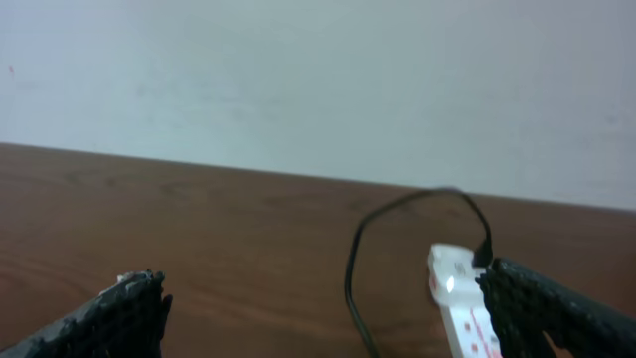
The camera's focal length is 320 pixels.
### Please tell me the depth of point 500,268 as seen from the camera.
1: 335 mm
2: 661 mm
3: 170 mm
4: 86 mm
4

### Please tell me the depth of point 284,57 as seen from the camera.
1: 550 mm
2: 915 mm
1

### Please tell me the depth of point 117,100 as seen from the camera.
1: 435 mm
2: 630 mm
3: 912 mm
2

### Please tell me the depth of point 378,294 as seen from the camera.
1: 224 mm
2: 379 mm
3: 640 mm
2

### Please tell me the depth of point 430,14 as seen from the camera.
1: 1538 mm
2: 1051 mm
3: 491 mm
4: 719 mm
3

